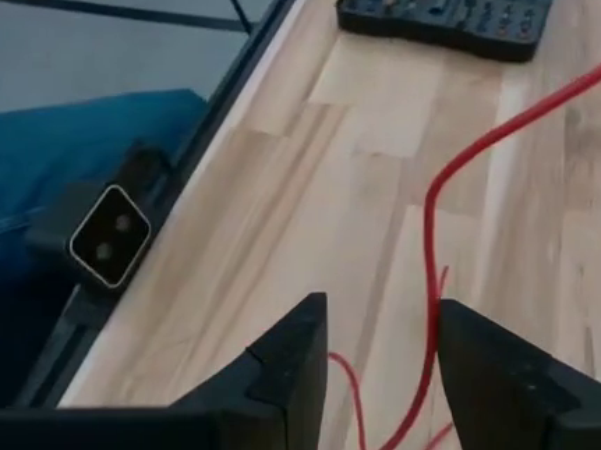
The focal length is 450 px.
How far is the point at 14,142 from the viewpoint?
48.8 cm

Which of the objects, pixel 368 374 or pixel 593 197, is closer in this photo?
pixel 368 374

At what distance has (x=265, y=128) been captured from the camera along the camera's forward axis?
316 mm

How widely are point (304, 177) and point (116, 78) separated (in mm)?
1557

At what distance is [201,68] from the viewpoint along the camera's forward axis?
1.598m

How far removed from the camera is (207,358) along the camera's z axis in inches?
9.04

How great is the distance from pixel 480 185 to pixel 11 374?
55.5 centimetres

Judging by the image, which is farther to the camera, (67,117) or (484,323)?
(67,117)

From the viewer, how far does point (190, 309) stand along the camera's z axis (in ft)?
0.808

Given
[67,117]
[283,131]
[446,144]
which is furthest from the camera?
[67,117]

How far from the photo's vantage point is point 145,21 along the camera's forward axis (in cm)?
180.3

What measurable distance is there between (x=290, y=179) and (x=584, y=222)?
0.175 m

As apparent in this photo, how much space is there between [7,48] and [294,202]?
1998 mm

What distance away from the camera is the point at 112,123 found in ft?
1.512

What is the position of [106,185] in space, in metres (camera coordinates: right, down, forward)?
(-0.096, -0.019, 0.234)

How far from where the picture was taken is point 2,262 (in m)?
0.519

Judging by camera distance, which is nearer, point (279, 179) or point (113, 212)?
point (113, 212)

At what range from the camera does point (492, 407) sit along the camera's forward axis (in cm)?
7.2

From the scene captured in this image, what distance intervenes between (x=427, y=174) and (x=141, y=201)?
0.552 feet

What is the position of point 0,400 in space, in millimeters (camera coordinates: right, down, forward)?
(-333, 197, 528)

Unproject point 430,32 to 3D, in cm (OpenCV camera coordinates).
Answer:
(9.8, -14.5, 33.6)

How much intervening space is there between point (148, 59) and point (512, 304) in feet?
5.582

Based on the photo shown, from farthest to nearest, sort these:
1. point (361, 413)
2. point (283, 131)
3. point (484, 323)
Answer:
point (283, 131)
point (361, 413)
point (484, 323)
